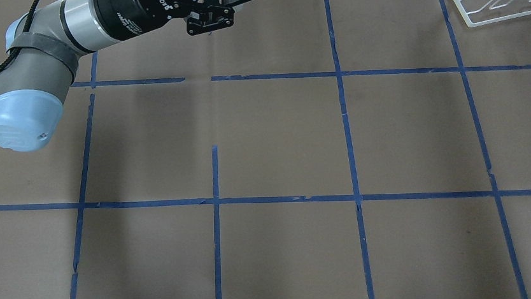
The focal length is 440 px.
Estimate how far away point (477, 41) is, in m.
0.885
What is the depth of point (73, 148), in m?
0.839
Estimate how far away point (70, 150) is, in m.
0.839
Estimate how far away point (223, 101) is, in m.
0.865
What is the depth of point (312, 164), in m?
0.805
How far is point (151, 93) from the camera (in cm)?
87.5
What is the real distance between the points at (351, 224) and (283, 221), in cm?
11.6
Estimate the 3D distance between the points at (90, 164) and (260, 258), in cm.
34.6
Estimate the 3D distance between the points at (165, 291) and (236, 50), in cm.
46.4
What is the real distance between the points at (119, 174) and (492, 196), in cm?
65.5
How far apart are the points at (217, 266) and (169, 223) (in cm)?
10.8
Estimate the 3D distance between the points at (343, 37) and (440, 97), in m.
0.212
